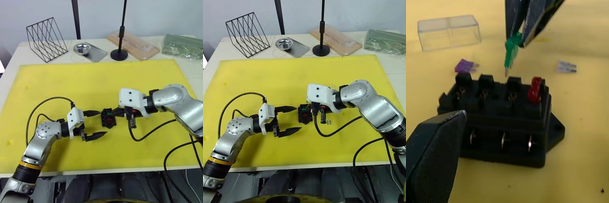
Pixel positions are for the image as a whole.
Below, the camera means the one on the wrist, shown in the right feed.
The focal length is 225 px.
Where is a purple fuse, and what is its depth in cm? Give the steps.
Pixel: (466, 66)
Endpoints: (455, 66), (478, 65)
Size in pixels = √((478 - 455)² + (66 - 65)²) = 23 px
Real size ≈ 2.2 cm
Depth = focal length × real size / size in pixels = 225 × 2.2 / 23 = 21.5 cm
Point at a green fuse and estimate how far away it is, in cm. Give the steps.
Pixel: (510, 54)
Endpoints: (504, 67), (517, 32)
Size in pixels = √((517 - 504)² + (67 - 32)²) = 37 px
Real size ≈ 2.0 cm
Depth = focal length × real size / size in pixels = 225 × 2.0 / 37 = 12.2 cm
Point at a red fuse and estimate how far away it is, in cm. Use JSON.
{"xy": [536, 89], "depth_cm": 12.5}
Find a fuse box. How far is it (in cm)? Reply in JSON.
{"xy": [500, 121], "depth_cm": 12.2}
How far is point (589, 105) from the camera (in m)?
0.163
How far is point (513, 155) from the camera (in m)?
0.123
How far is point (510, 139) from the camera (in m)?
0.126
